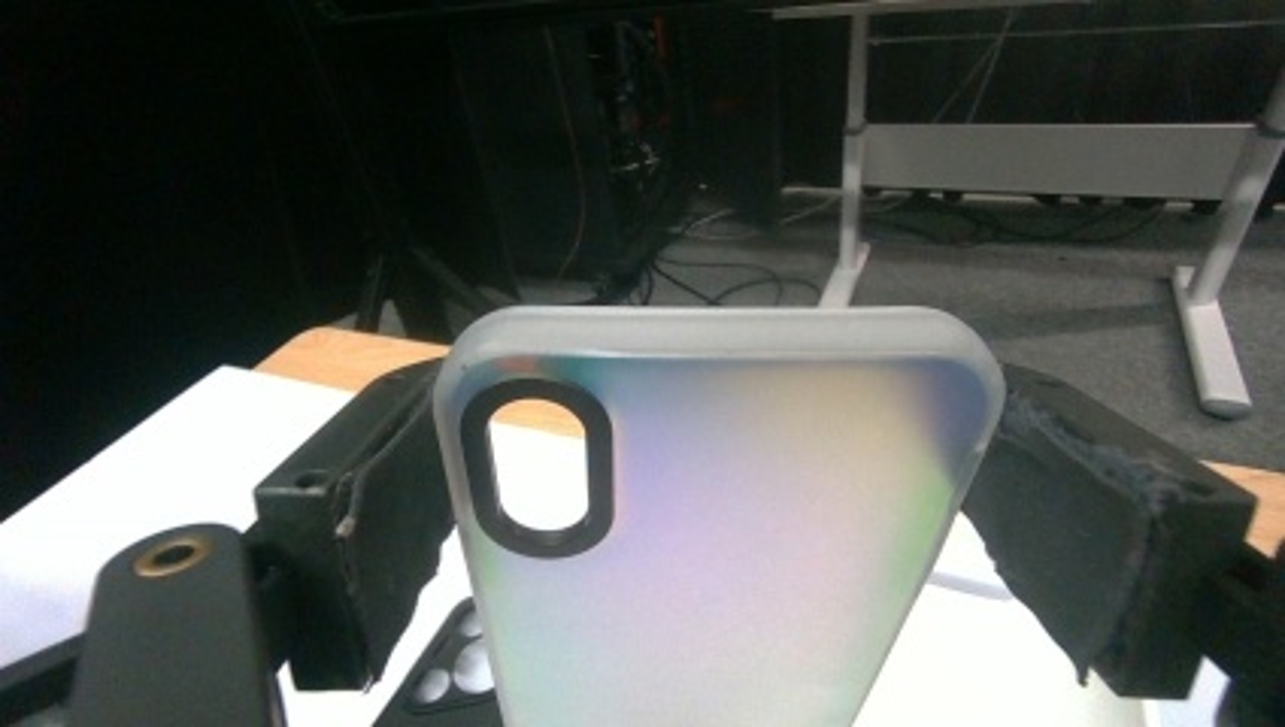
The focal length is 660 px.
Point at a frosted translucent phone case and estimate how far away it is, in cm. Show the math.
Position in the image: (701, 613)
Endpoints: (459, 517), (950, 517)
Size in pixels = 950 - 459 = 491 px
Physical size: about 6.0 cm
Distance = focal length * physical size / size in pixels = 660 * 6.0 / 491 = 8.1 cm
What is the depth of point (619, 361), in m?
0.068
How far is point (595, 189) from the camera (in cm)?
157.8
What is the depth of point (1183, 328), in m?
1.370
